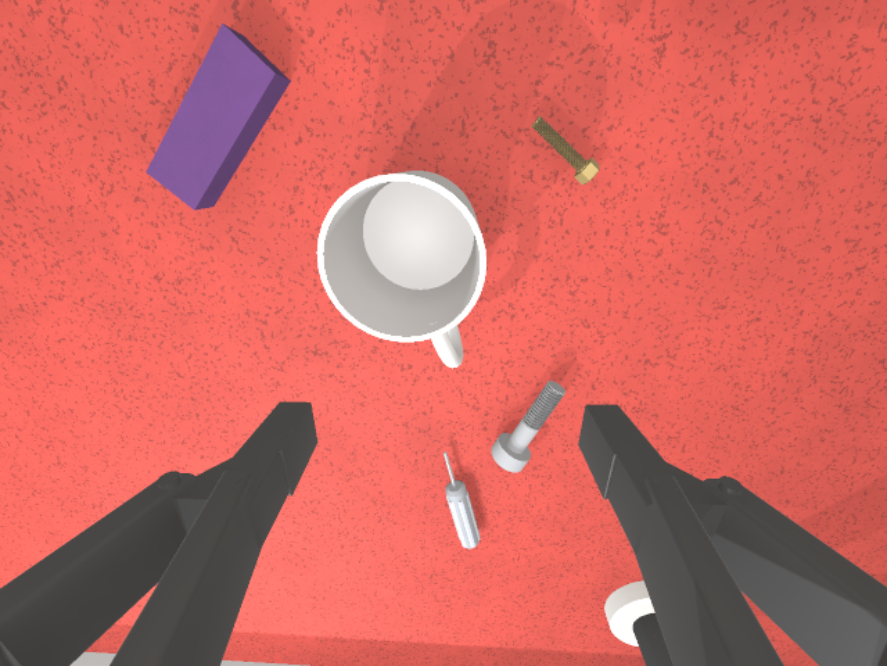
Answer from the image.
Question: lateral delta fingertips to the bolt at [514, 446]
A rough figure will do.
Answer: 55 millimetres to the right

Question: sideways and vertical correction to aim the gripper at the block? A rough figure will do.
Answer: 133 millimetres to the left; 104 millimetres up

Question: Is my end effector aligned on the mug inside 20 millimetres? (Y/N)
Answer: N

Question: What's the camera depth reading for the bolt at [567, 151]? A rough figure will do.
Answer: 222 millimetres

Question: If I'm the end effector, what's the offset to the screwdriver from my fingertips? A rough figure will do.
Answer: 14 millimetres to the right; 204 millimetres down; 140 millimetres forward

